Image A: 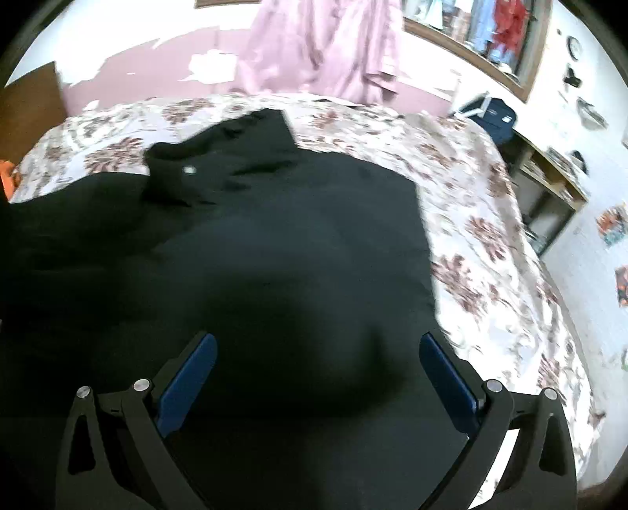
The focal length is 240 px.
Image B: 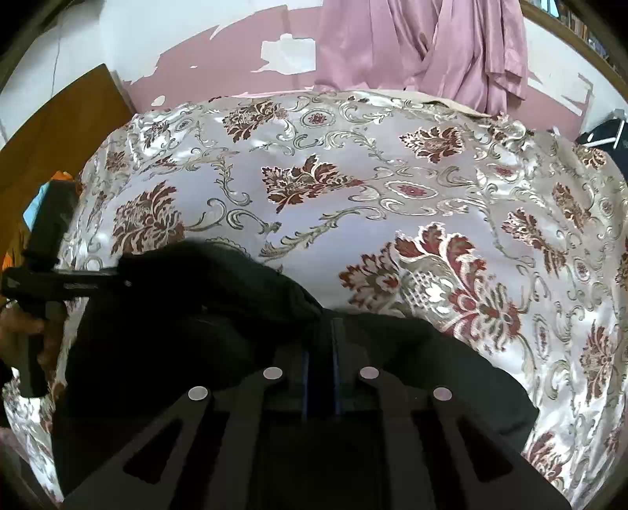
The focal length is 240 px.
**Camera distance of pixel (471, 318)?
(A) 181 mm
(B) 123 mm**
A

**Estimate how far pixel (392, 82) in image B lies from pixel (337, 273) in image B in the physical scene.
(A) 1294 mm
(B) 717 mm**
B

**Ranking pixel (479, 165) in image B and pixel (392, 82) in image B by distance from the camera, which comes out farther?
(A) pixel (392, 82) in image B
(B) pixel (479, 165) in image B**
A

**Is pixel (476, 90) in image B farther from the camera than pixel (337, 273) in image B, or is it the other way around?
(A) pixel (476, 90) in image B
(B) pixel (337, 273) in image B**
A

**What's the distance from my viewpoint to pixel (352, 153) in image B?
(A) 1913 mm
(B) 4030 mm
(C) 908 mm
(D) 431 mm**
D

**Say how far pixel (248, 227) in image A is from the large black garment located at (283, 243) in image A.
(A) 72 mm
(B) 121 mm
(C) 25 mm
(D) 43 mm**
D

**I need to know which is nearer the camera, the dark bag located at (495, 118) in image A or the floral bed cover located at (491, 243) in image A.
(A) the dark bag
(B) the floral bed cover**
B

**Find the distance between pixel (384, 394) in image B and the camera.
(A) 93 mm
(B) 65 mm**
B

